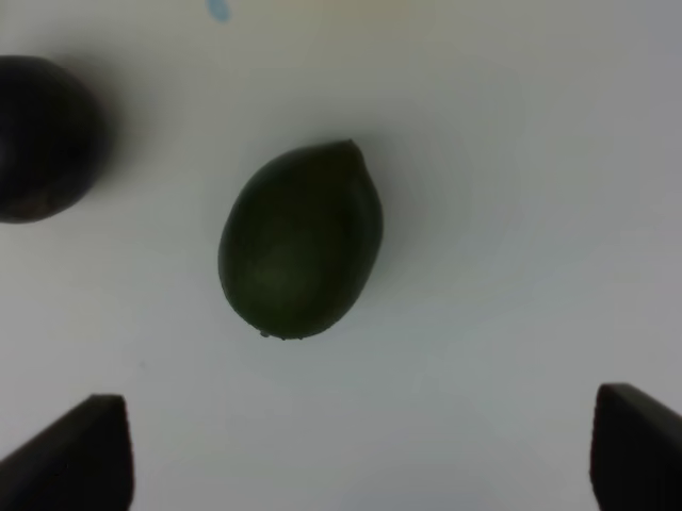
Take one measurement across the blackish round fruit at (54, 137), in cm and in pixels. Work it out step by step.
Real span ≈ 5.6 cm
Endpoints: (54, 64), (54, 213)
Span in the image = 213 − 64 = 149 px
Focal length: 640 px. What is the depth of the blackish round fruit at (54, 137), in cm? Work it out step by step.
Depth = focal length × real span ÷ span in the image = 640 × 5.6 ÷ 149 = 24.1 cm
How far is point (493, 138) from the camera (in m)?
0.270
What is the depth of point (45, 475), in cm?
9.0
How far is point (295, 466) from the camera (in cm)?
30.2
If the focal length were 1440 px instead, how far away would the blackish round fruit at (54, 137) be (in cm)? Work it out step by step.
Depth = focal length × real span ÷ span in the image = 1440 × 5.6 ÷ 149 = 54.1 cm
